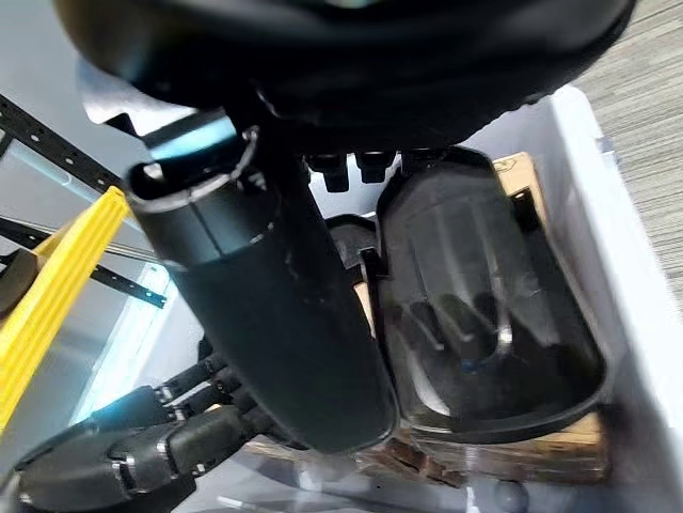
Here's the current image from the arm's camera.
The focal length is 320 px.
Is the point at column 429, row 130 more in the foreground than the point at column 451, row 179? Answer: yes
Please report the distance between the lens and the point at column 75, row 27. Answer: Along the camera's viewing axis, the point at column 75, row 27 is 4.3 cm out.
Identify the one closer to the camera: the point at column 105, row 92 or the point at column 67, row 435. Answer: Depth-wise, of the point at column 105, row 92 and the point at column 67, row 435, the nearer is the point at column 105, row 92.
